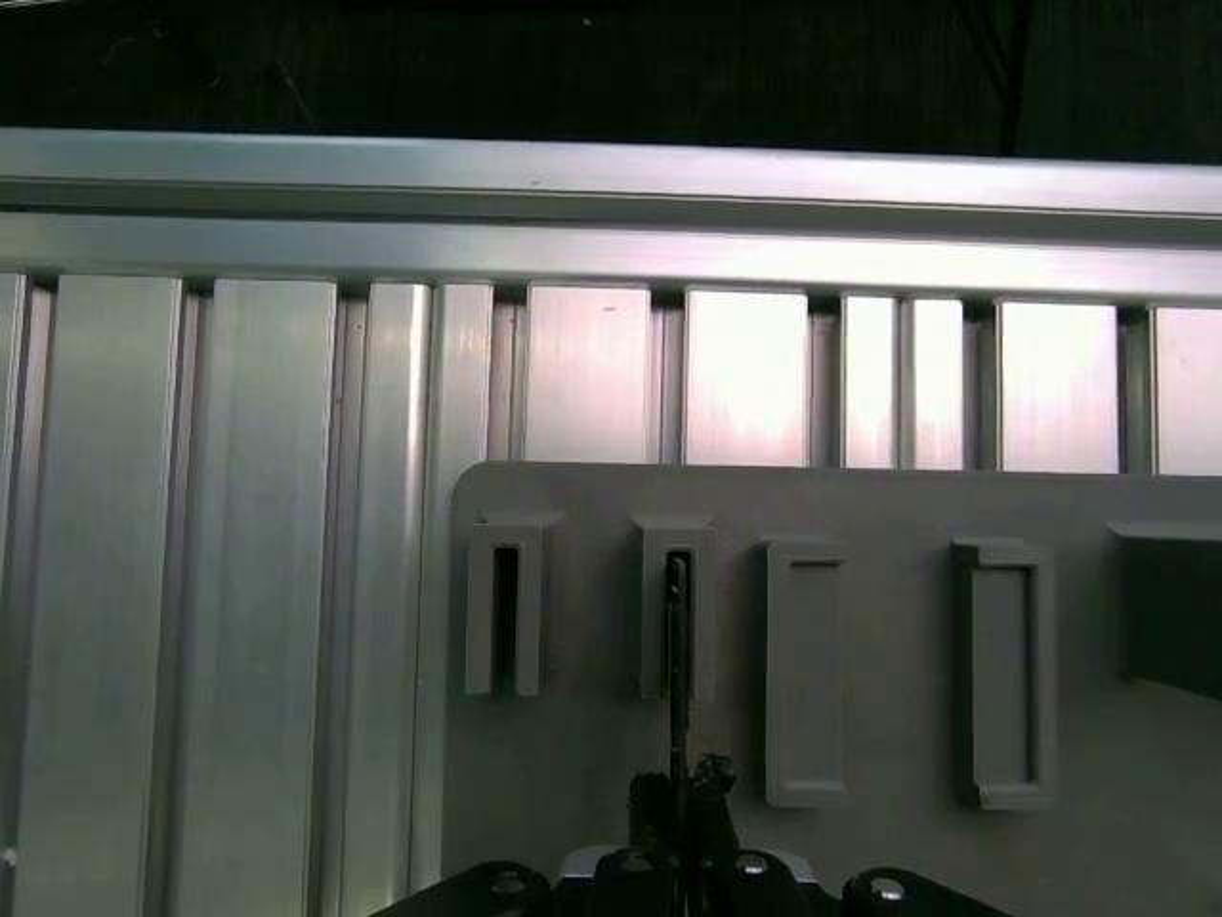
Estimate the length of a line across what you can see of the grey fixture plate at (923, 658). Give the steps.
Actual size ~ 9.8 cm
Edge pixels: (832, 882), (841, 470)
Size in the image = sqrt((841 - 832)**2 + (882 - 470)**2) = 412 px
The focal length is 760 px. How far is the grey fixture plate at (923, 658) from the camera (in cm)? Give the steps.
Distance from the camera = focal length * actual size / size in the image = 760 * 9.8 / 412 = 18.1 cm
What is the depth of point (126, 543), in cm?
18.4
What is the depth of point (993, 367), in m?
0.191
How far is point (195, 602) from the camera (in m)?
0.184
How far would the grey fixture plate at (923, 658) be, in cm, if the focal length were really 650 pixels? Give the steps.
Distance from the camera = focal length * actual size / size in the image = 650 * 9.8 / 412 = 15.5 cm
